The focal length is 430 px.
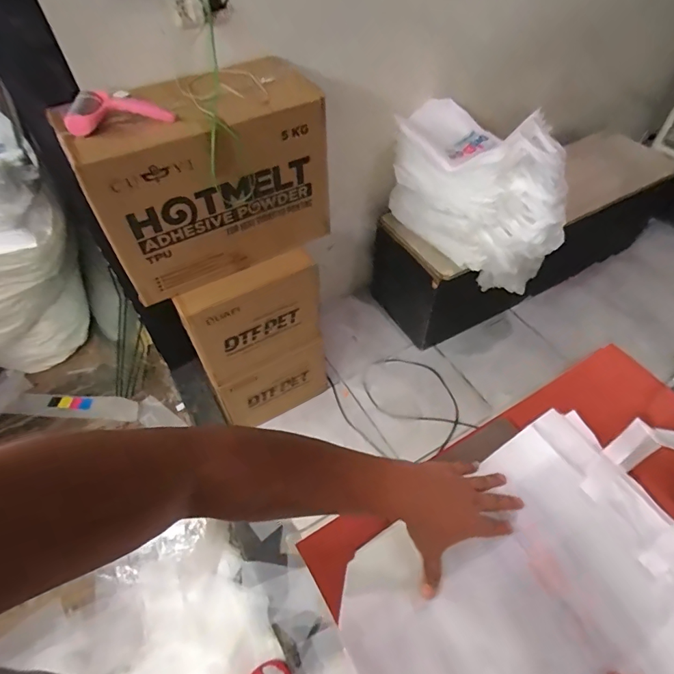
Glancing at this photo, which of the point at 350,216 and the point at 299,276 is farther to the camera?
the point at 350,216

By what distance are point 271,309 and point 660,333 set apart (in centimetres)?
183.1

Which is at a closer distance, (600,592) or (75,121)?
(600,592)

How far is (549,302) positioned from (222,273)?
1.542 meters

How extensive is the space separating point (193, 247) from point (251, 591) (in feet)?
3.295

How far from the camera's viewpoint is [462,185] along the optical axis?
4.079ft

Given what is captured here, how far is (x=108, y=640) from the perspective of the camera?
1.226 metres

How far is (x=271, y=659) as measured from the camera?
1194 millimetres

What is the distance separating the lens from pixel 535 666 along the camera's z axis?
465 millimetres

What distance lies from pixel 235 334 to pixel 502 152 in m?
0.875

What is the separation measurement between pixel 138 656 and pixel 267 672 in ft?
1.203

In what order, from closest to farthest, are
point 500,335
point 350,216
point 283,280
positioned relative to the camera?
point 283,280
point 350,216
point 500,335

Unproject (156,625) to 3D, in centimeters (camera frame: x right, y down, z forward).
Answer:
(-52.4, 83.5, 125.3)

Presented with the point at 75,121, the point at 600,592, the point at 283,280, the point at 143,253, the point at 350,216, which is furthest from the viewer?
the point at 350,216

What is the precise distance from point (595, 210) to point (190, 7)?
1.548m

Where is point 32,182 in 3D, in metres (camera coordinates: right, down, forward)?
(-1.038, -0.525, 1.473)

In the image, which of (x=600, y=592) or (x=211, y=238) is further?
(x=211, y=238)

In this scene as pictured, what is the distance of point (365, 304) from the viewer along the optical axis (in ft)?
5.767

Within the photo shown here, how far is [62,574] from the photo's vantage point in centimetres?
27.0

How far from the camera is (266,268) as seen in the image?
1179 mm

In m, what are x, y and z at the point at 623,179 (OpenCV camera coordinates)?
(1.065, -0.585, 1.606)

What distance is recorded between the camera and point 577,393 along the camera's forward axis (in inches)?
27.23

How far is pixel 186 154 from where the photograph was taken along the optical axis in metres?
0.825
